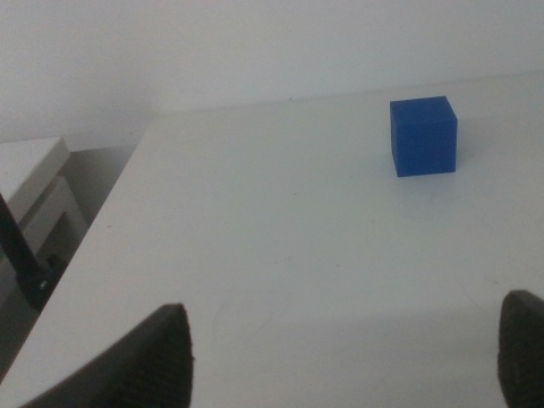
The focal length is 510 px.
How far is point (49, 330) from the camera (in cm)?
33.9
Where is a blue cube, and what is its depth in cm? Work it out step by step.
Pixel: (424, 120)
Endpoints: (421, 99), (428, 174)
Size in the image = √((428 − 421)² + (174 − 99)²) = 75 px
True size ≈ 6.6 cm
Depth = focal length × true size ÷ size in the image = 510 × 6.6 ÷ 75 = 44.9 cm
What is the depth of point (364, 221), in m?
0.40
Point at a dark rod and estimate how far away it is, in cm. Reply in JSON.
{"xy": [31, 275], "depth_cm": 49.1}
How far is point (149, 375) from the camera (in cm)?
9.4
